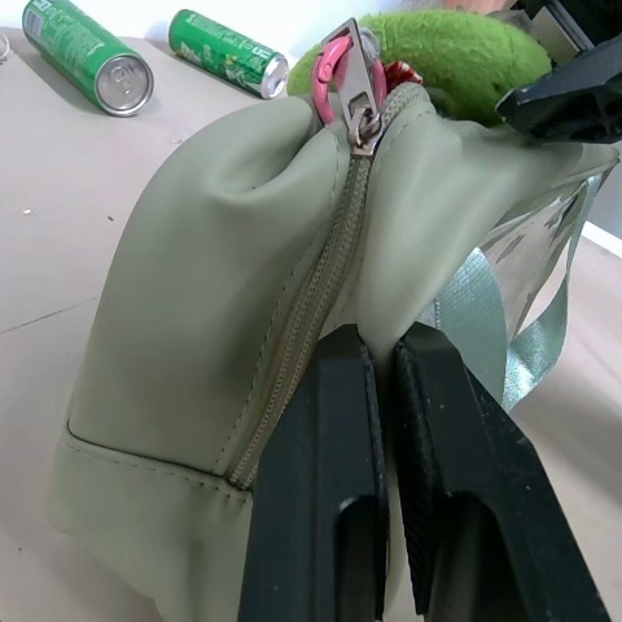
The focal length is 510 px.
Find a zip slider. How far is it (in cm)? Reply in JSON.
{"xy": [342, 64], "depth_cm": 11.4}
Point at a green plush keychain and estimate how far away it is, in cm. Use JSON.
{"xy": [472, 57], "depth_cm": 12.1}
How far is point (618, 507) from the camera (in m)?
0.275
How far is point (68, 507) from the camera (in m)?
0.126
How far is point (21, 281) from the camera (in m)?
0.244
